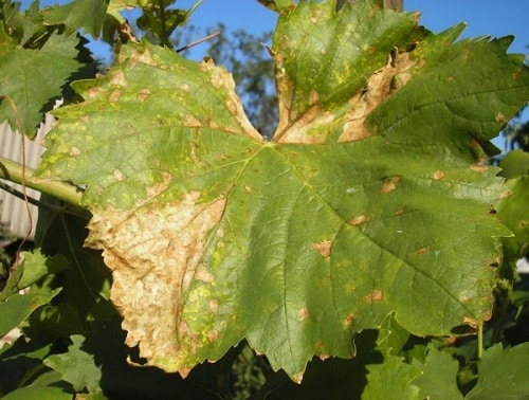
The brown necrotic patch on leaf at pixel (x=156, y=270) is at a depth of 39.4 cm.
